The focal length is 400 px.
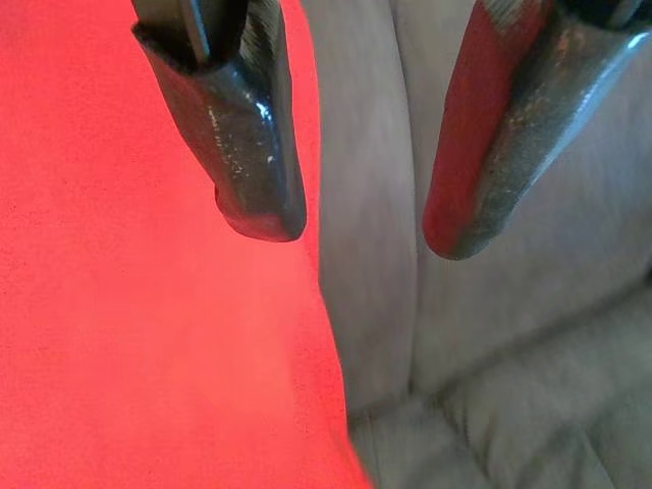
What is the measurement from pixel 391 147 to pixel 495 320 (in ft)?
1.034

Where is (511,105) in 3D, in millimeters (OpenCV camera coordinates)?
(25, -20, 55)

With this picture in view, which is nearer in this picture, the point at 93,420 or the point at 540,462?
the point at 93,420

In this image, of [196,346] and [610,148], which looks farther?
[610,148]

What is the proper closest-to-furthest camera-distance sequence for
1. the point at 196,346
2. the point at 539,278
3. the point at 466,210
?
1. the point at 466,210
2. the point at 196,346
3. the point at 539,278

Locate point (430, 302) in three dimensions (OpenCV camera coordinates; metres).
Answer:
(0.128, 0.066, 0.505)

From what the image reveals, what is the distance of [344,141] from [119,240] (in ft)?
0.750

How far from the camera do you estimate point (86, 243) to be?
0.173 metres

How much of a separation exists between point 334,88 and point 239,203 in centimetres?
30.2

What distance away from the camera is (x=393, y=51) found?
1.185ft

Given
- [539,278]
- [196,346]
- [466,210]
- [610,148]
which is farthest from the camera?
[539,278]

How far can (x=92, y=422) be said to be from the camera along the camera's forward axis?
0.590ft

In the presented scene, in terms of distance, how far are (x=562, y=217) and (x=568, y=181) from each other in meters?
0.049

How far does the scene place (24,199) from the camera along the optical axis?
16.1 centimetres

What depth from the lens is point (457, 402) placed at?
55.4 centimetres

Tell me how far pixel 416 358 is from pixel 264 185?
0.540m

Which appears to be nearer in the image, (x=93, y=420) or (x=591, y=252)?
(x=93, y=420)

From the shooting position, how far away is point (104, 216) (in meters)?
0.172

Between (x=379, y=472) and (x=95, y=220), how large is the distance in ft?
1.447

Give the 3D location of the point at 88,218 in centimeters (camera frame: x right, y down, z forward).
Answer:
(-10.3, -1.3, 17.0)

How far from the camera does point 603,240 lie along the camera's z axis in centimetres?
56.7

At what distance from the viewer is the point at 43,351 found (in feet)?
0.559

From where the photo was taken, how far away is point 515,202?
7.1 centimetres
